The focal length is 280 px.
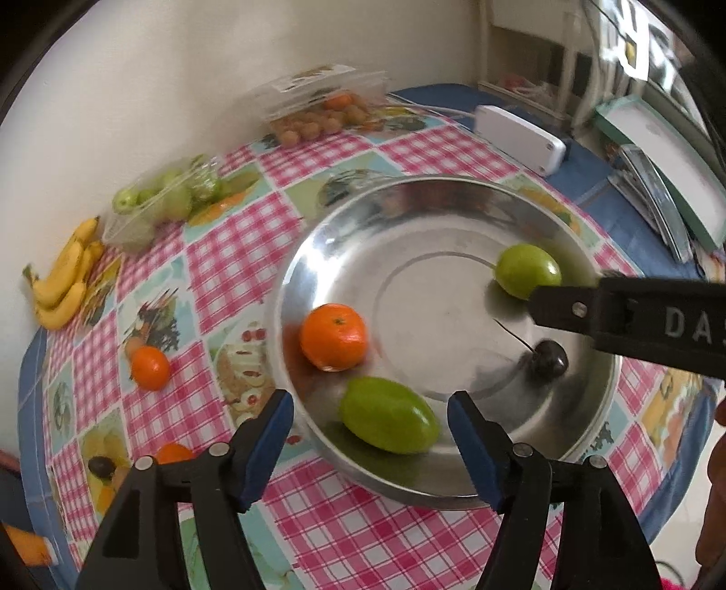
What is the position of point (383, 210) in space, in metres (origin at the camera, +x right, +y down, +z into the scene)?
(0.012, -0.088, 0.212)

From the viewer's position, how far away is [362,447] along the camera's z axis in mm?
139

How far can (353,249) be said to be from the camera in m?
0.211

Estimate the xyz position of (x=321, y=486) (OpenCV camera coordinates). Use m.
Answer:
(-0.028, 0.101, 0.146)

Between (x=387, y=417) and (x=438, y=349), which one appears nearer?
(x=387, y=417)

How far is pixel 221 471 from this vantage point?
0.207 ft

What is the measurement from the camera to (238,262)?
23.2 cm

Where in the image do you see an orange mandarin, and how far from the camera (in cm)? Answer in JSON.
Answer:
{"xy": [334, 336], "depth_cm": 15.2}

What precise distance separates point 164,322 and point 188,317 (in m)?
0.036

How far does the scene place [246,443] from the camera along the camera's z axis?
2.98 inches

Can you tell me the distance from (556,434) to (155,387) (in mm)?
284

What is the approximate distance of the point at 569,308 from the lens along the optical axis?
9.1 cm

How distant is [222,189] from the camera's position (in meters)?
0.301

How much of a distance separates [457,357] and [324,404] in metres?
0.088

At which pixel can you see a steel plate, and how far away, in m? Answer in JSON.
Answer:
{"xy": [454, 218], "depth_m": 0.216}

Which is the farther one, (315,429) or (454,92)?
(454,92)

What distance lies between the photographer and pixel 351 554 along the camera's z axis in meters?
0.123

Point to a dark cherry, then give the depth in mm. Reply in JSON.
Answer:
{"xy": [550, 357], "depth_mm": 142}

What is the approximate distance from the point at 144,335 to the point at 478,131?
0.458m

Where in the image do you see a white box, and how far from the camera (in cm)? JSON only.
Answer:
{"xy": [522, 136], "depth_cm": 23.3}

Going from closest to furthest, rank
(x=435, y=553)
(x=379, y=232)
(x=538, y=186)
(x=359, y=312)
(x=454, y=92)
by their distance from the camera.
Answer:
(x=435, y=553) → (x=359, y=312) → (x=379, y=232) → (x=538, y=186) → (x=454, y=92)
